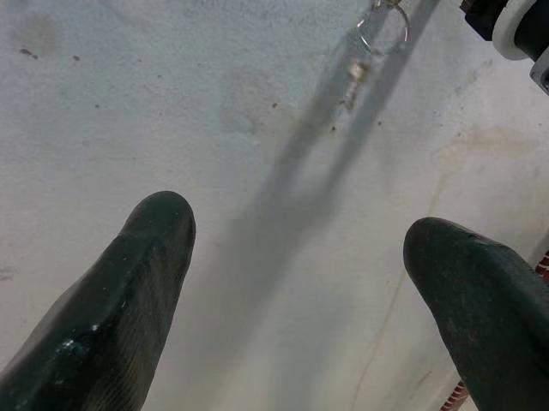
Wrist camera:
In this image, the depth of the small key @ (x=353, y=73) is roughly 301 mm.
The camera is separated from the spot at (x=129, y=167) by 282 mm.
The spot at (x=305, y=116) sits 309 mm from the camera.
